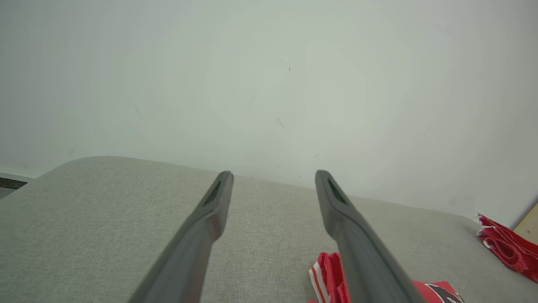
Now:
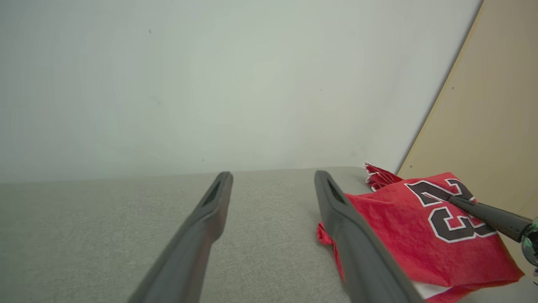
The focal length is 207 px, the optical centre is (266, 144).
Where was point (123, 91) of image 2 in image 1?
[256, 108]
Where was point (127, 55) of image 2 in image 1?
[265, 81]
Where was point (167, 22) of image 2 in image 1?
[300, 56]
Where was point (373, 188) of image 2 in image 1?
[485, 243]
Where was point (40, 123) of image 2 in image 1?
[196, 124]
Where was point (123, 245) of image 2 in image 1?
[275, 229]
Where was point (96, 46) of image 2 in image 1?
[246, 72]
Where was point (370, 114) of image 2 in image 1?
[485, 159]
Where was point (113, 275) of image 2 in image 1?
[274, 248]
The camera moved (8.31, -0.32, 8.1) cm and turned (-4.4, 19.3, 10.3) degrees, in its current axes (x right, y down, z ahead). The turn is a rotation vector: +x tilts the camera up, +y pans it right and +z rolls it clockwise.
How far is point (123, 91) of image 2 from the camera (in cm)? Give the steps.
Same point in image 1: (256, 108)
Lens distortion: small
Corrected for the turn = (256, 108) rotated by (4.4, -19.3, -10.3) degrees = (173, 97)
Disparity in x = 173 - 123 = 50 px
Pixels from centre = 173 - 266 = -93 px
Depth = (focal length × move right - pixels from centre × move ahead) / disparity = (207 × 8.31 - (-93) × 8.1) / 50 = (1720.17 - (-753.3)) / 50 = 2473.47 / 50 = 49.5 cm
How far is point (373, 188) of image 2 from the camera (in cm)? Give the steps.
Same point in image 1: (485, 243)
Lens distortion: too large to triangulate
Depth ≈ 48.6 cm
